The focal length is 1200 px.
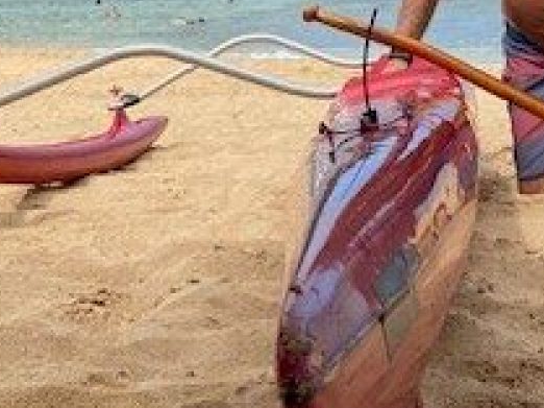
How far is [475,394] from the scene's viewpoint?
250cm

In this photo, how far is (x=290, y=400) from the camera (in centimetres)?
156

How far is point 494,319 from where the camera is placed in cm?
293

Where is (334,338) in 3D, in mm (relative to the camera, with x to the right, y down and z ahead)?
(86, 186, 1655)

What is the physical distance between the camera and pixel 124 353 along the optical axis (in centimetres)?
288

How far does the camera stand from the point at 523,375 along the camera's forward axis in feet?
8.51

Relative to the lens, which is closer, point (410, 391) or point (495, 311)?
point (410, 391)

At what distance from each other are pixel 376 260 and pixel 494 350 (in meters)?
0.94

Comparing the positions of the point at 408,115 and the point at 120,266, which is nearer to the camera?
the point at 408,115

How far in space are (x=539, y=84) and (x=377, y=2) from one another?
69.4 feet

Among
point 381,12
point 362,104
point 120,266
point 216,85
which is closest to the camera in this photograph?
point 362,104

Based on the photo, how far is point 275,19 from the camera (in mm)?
20452

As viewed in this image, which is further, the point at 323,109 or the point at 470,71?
the point at 323,109

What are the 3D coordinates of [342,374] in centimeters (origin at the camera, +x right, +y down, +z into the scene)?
(10, 23, 165)

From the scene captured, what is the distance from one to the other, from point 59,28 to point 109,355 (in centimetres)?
1893

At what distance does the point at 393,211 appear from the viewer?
2.08m

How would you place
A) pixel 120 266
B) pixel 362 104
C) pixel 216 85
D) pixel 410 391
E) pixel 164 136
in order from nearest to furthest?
pixel 410 391 < pixel 362 104 < pixel 120 266 < pixel 164 136 < pixel 216 85

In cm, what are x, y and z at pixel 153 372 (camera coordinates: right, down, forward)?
(-27, 39, 276)

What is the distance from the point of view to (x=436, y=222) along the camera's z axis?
2.24 m

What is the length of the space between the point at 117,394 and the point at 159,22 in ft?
64.2

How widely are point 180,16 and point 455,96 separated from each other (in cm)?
2040

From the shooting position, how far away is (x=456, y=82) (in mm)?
3314

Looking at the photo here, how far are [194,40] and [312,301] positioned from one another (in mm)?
15990
